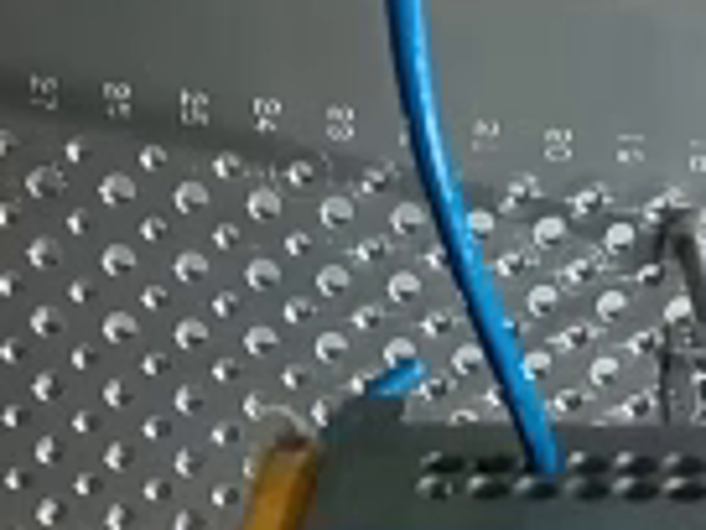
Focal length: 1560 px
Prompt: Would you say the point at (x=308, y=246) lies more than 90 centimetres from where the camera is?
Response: No

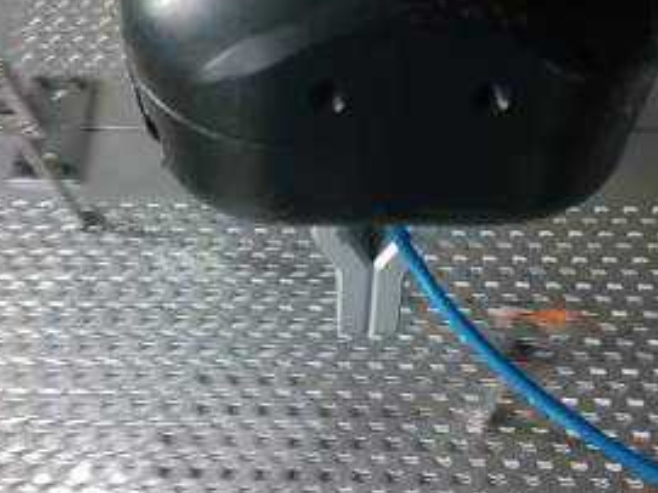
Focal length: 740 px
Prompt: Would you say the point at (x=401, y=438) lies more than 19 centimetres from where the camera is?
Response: Yes

